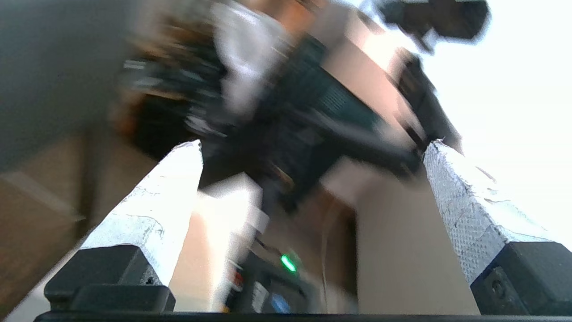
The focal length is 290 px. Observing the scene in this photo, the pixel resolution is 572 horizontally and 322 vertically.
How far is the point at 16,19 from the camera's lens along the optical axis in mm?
256

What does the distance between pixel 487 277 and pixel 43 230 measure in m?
1.111

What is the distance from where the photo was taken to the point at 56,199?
929 mm

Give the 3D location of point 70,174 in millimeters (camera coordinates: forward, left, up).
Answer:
(1009, 759, -42)

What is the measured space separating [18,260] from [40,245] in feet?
0.192

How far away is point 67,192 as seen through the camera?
965 millimetres

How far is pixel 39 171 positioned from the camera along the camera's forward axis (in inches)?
37.52

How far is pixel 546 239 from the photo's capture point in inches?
3.02

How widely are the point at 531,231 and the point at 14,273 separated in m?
1.071

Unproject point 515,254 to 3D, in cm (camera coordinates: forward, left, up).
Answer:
(7.3, -5.8, -2.3)

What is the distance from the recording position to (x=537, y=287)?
0.219 ft

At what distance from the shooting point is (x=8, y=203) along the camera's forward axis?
849 millimetres

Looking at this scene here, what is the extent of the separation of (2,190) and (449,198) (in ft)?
3.882

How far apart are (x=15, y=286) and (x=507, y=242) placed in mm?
1049

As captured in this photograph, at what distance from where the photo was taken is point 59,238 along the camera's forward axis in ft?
2.835

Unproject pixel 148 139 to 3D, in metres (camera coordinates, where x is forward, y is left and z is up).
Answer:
(1.073, 0.512, 0.087)

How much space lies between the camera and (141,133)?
3.503ft

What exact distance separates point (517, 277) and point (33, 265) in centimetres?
106.8
